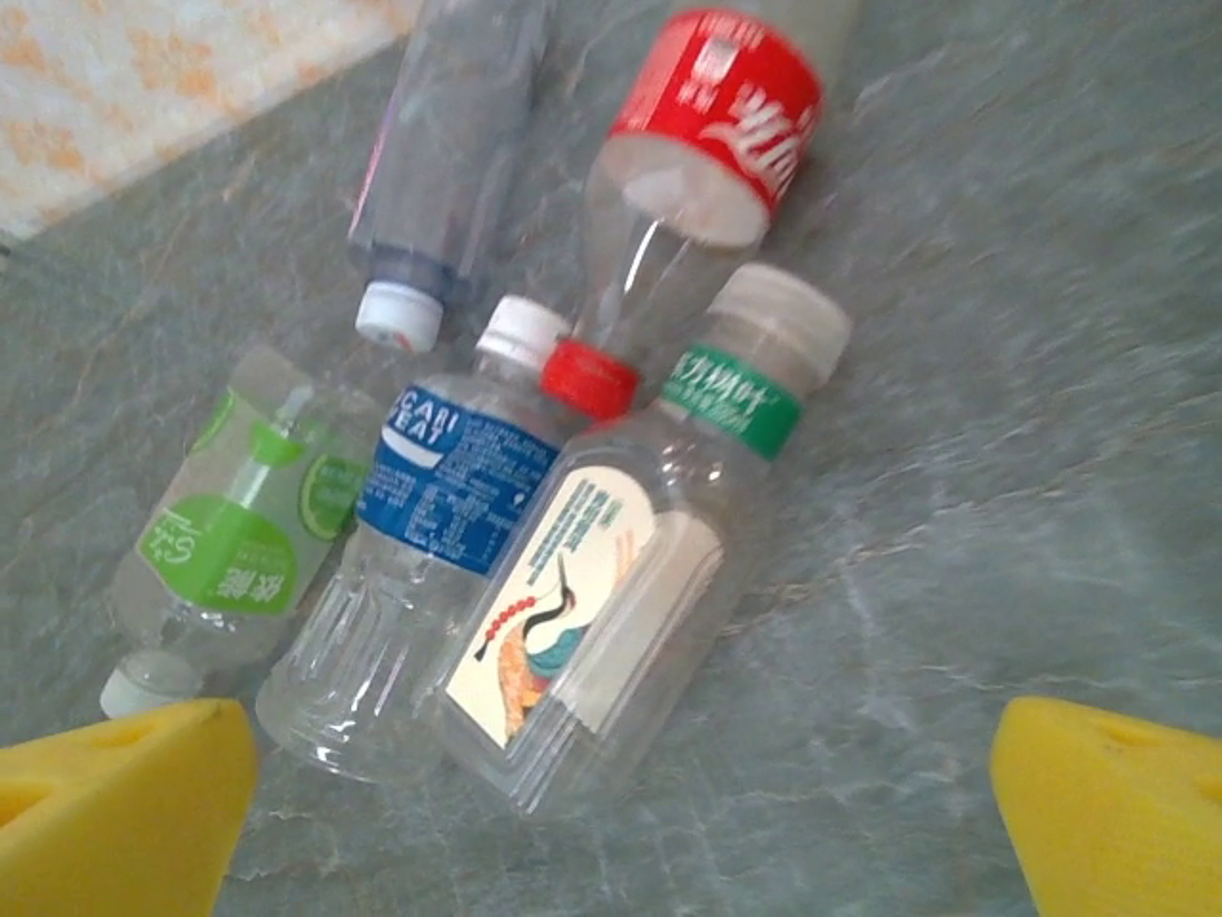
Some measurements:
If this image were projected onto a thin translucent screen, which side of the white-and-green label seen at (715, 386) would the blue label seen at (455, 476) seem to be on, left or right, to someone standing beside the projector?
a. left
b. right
a.
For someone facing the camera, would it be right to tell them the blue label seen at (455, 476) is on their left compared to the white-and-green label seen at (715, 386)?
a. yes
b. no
b.
